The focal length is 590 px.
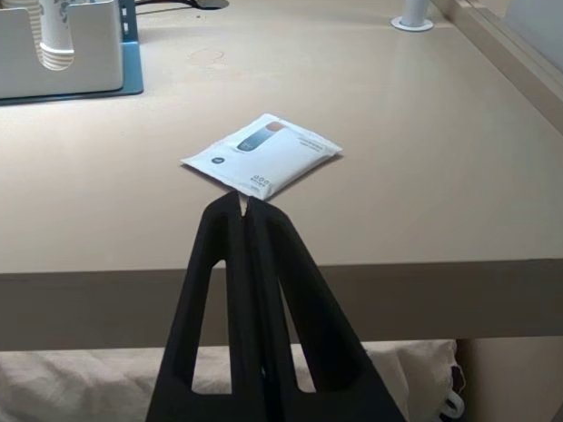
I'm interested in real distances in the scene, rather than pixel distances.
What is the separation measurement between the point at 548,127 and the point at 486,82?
4.40 inches

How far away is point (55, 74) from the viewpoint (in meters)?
0.639

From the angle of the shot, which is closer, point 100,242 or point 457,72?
point 100,242

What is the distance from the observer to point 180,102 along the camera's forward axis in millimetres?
665

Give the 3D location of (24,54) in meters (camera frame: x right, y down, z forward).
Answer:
(-0.280, -0.171, 0.618)

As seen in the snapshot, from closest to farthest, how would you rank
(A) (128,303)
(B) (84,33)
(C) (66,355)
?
(A) (128,303)
(B) (84,33)
(C) (66,355)

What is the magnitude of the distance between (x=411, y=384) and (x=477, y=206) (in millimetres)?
326

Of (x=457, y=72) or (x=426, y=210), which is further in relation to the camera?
(x=457, y=72)

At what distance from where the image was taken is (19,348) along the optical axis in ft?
1.593

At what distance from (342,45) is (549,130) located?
28.5 cm

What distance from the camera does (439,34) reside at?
0.852m

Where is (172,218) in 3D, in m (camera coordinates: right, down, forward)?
(-0.094, 0.006, 0.494)

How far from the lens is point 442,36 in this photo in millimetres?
846

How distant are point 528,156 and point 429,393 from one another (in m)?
0.343

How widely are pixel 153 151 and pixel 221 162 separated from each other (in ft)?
0.240

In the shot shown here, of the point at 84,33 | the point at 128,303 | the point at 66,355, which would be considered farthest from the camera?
the point at 66,355

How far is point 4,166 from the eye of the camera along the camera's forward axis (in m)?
0.542

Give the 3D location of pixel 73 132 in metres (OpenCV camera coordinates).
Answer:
(-0.219, -0.082, 0.598)

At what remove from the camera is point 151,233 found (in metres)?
0.477

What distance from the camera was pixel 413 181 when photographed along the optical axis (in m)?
0.561

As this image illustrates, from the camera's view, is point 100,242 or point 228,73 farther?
point 228,73

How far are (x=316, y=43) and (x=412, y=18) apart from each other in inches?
5.74

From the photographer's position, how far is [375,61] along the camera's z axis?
0.773m
